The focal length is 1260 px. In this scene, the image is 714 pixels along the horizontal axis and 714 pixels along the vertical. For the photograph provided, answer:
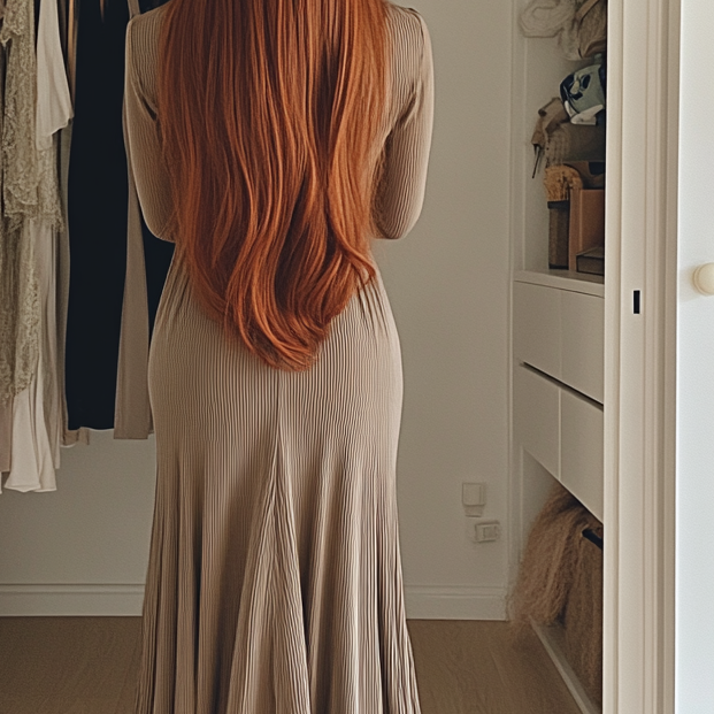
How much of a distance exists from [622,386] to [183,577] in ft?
2.61

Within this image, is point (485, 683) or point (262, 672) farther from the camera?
point (485, 683)

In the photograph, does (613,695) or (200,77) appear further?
(613,695)

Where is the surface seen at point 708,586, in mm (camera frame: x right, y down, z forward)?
(551, 361, 2020)

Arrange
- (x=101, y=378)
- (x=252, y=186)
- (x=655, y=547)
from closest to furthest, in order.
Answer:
1. (x=252, y=186)
2. (x=655, y=547)
3. (x=101, y=378)

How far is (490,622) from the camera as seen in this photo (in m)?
3.29

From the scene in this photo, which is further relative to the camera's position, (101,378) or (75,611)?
(75,611)

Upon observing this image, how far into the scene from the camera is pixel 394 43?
5.84 feet

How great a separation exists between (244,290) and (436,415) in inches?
64.3

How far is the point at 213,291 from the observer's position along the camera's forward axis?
1743 mm

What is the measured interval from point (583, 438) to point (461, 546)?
93 cm

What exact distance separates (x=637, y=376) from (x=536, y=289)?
87 cm

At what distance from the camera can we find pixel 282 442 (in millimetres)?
1768

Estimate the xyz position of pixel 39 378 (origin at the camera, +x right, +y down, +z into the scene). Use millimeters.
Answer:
(-681, 47, 2670)

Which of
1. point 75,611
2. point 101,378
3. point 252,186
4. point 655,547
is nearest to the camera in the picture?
point 252,186

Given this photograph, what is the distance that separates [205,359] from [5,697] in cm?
134

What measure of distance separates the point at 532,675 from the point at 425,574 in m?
0.48

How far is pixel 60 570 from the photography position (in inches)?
130

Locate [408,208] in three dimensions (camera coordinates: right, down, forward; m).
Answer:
(0.08, -0.22, 1.89)

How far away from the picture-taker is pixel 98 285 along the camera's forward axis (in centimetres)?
274

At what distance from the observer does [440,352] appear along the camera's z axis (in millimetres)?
3276

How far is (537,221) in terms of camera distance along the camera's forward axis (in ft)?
10.4

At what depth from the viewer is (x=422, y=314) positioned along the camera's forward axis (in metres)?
3.27
